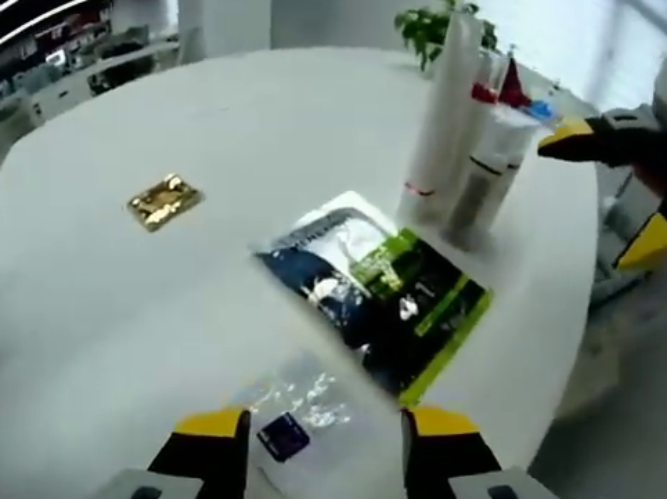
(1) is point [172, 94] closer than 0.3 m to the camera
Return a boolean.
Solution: False
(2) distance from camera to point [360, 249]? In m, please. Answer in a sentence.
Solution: It's about 0.227 m away.
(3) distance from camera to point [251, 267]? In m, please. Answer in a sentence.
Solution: That's 0.209 m.
